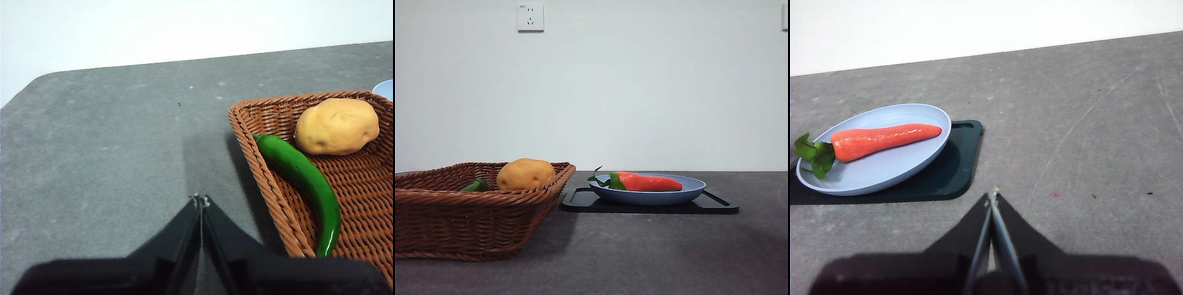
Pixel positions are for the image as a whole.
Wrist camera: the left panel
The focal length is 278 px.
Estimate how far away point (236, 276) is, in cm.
6.5
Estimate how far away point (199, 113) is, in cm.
45.9
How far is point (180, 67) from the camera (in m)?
0.662
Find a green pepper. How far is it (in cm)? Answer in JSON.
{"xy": [304, 180], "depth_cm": 26.3}
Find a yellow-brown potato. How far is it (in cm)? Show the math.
Pixel: (337, 126)
Opposite edges: (336, 98), (336, 155)
Apparent size = 155 − 98 = 57 px
Physical size ≈ 6.4 cm
Distance = focal length × physical size / apparent size = 278 × 6.4 / 57 = 31.2 cm
